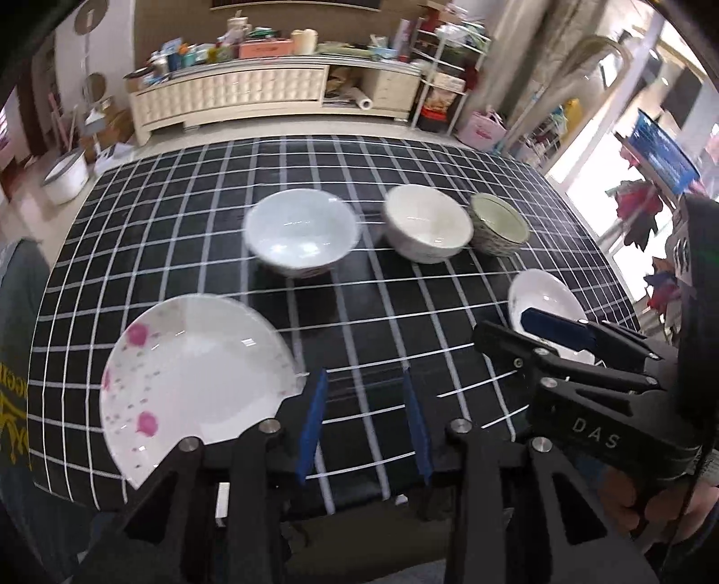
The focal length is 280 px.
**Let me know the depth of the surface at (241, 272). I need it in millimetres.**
The camera is 281 millimetres from the surface at (241, 272).

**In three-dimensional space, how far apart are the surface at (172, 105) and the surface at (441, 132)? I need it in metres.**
Straight line: 1.735 metres.

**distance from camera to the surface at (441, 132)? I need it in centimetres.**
162.1 centimetres or so.

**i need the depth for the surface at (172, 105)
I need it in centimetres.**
That's 93.6 centimetres.

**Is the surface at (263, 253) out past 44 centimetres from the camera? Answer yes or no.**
no

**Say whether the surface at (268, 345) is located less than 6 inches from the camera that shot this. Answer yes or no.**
no

